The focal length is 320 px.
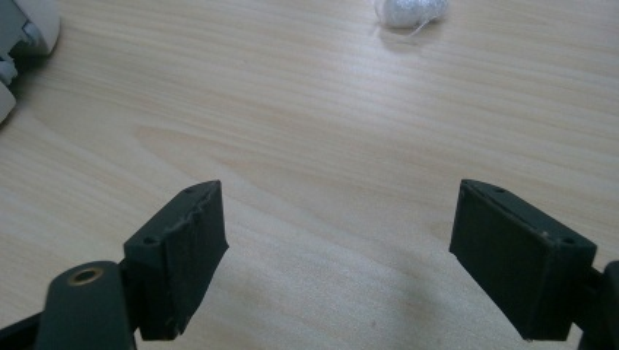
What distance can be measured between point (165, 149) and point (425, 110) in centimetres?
13.2

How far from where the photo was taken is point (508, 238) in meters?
0.074

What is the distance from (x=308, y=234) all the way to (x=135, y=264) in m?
0.076

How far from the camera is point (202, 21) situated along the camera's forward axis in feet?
0.677

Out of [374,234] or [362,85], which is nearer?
[374,234]

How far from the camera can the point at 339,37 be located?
7.76 inches

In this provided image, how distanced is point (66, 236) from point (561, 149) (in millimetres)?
226

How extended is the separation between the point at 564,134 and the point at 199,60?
0.655 ft

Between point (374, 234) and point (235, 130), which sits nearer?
point (374, 234)

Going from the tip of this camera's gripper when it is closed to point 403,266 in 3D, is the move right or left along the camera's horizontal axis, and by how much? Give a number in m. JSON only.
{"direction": "right", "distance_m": 0.028}

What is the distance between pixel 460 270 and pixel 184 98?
0.508ft

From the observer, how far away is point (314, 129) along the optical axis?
0.159 meters

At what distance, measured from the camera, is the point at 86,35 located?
0.652 ft

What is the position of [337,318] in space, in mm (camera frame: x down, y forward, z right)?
(52, 113, 10)

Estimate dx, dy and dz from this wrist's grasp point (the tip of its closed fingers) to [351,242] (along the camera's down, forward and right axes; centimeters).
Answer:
(2.1, 1.5, 0.8)

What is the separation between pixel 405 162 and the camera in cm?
14.8

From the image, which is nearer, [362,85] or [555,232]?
[555,232]

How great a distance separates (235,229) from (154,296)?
0.222 ft

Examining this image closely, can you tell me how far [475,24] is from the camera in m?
0.205

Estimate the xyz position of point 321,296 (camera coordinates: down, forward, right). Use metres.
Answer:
(0.045, 0.117, 0.005)

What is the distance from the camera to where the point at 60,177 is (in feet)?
0.472

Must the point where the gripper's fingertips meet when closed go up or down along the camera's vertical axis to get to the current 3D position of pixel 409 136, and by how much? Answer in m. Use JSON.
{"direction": "up", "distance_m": 0.025}

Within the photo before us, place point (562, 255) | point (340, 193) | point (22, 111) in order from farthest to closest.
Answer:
point (22, 111) > point (340, 193) > point (562, 255)

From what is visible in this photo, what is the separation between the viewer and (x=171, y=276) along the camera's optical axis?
2.49 inches

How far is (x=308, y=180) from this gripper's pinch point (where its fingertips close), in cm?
3.2

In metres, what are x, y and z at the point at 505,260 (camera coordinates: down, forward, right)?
(0.020, 0.075, 0.047)

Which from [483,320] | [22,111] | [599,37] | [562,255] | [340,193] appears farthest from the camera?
[599,37]
